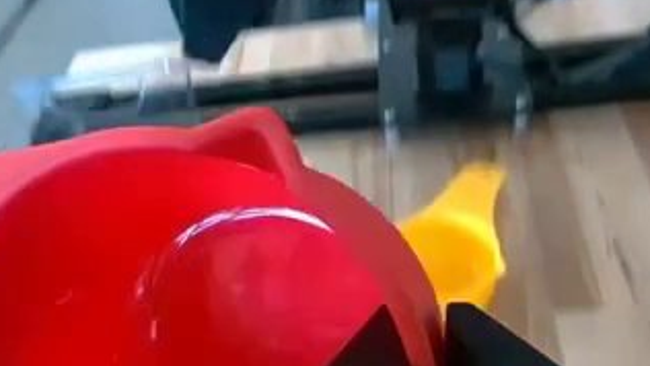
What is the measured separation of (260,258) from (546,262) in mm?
358

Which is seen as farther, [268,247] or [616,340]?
[616,340]

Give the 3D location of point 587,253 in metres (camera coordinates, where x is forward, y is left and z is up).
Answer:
(0.439, -0.179, -0.048)

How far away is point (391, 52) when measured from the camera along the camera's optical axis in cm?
60.8

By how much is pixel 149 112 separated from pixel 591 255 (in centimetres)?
40.6

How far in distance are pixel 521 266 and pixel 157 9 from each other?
2.600 meters

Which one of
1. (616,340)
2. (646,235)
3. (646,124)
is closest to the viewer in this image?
(616,340)

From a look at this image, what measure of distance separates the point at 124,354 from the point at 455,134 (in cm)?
45.8

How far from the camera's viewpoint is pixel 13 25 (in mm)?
2909

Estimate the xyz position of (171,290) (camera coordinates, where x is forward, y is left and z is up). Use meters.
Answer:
(0.128, 0.029, -0.021)

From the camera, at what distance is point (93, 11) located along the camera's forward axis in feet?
9.447

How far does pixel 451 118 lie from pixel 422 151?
41mm

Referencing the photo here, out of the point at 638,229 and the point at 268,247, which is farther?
the point at 638,229

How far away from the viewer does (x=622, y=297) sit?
1.340 feet

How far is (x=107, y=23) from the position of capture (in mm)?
2778

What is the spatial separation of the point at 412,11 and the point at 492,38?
0.343 ft

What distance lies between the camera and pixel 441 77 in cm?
54.4

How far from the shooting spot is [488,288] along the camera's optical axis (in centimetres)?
39.3

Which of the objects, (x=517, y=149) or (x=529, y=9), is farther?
(x=529, y=9)

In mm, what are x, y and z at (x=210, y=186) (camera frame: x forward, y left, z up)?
(119, 20, -1)

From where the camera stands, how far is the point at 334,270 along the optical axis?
120 mm

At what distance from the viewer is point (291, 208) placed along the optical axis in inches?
4.77

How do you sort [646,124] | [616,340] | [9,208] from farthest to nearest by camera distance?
[646,124], [616,340], [9,208]
